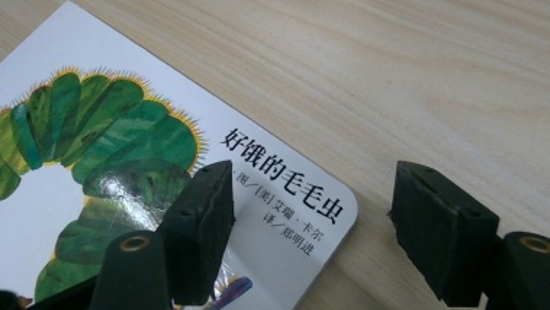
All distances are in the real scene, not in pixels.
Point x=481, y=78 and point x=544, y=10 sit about 4.3cm from each other.
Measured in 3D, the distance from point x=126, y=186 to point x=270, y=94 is 6.9cm.
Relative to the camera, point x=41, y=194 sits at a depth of 12.8cm.
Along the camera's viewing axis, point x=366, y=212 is 11.3cm out.
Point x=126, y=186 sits 12.4cm from the camera.
